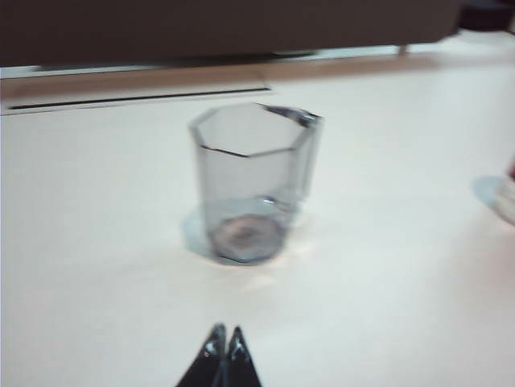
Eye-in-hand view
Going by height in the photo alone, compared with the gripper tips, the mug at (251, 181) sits higher.
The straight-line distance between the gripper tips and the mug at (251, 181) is 0.148 m.
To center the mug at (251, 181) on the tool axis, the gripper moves 0.001 m to the left and 0.028 m down.
